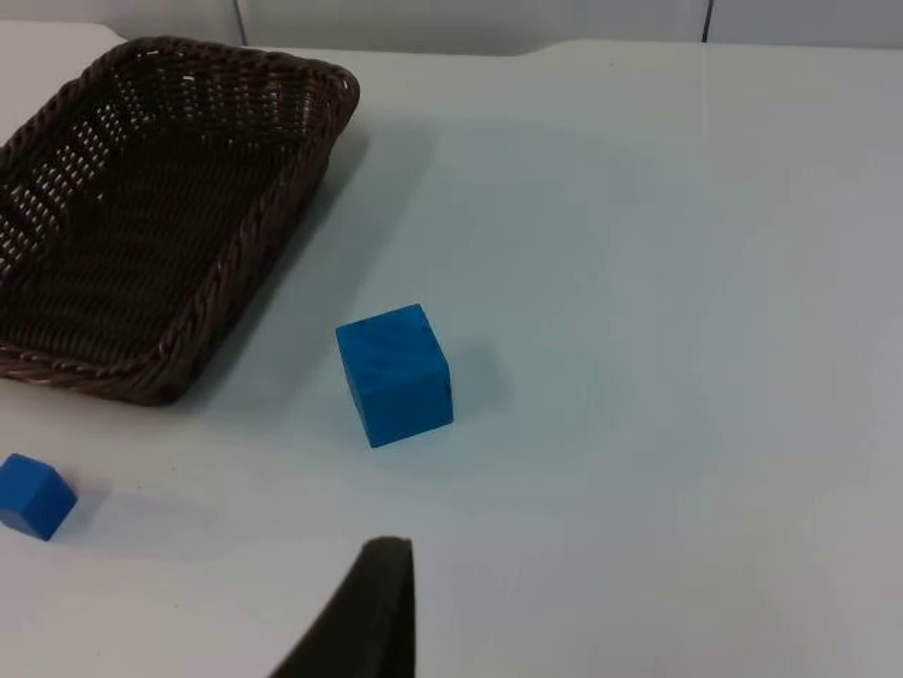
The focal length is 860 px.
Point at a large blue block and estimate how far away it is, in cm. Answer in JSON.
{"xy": [395, 376], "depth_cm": 44.0}
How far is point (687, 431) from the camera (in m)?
0.470
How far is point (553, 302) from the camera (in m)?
0.537
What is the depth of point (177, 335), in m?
0.458
